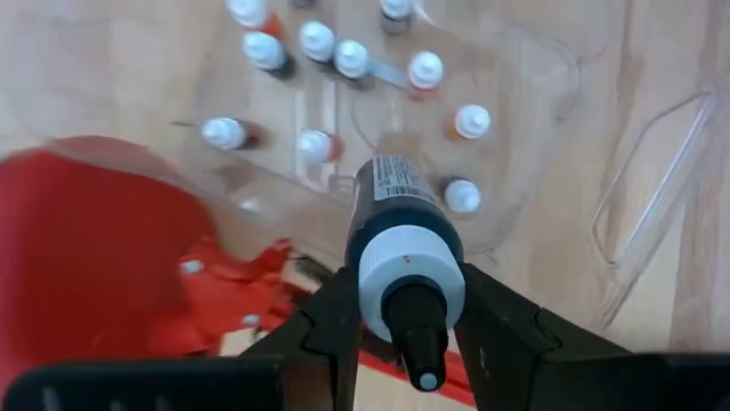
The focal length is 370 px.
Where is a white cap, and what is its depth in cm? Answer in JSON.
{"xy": [427, 66], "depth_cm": 21.6}
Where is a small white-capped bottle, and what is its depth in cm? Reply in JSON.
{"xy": [396, 16], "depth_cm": 21.9}
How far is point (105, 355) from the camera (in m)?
0.148
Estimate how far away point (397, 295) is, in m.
0.083
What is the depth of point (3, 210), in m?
0.129
